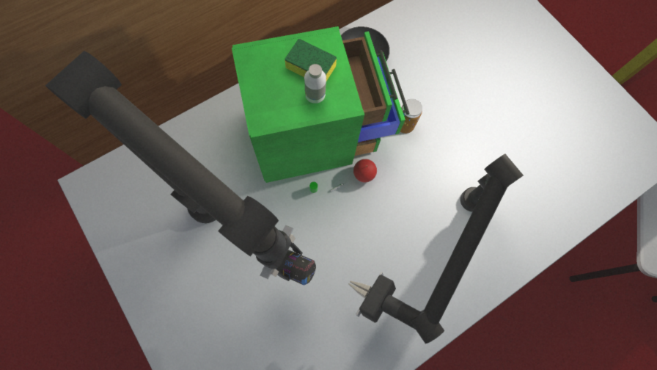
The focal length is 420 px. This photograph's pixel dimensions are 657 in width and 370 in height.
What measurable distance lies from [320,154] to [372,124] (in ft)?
0.64

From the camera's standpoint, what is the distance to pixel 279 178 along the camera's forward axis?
4.412 ft

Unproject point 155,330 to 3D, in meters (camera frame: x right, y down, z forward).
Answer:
(-0.496, 0.417, 1.199)

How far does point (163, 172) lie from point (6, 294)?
160.8cm

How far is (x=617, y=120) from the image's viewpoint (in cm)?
146.9

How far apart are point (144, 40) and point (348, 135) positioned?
0.77 m

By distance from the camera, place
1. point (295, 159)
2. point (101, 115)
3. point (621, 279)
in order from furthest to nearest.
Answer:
point (621, 279), point (295, 159), point (101, 115)

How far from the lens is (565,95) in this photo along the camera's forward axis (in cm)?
149.5

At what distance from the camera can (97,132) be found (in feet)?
5.28

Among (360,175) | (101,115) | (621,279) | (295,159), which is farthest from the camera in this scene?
(621,279)

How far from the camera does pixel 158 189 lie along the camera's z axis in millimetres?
1331

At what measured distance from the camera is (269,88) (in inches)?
42.10

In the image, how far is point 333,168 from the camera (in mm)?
1374

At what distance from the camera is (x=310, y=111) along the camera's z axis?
3.452ft

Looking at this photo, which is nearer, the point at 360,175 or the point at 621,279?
the point at 360,175

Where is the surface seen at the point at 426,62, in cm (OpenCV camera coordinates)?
(35.5, -44.2, 151.7)

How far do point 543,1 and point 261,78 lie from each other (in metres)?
2.14

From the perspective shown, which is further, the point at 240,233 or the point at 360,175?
the point at 360,175

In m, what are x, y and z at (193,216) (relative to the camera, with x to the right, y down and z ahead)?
(-0.411, 0.095, 1.272)

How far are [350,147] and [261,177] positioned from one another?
12.43 inches

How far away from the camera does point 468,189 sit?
1.33m

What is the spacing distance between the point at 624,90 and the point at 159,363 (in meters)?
1.78
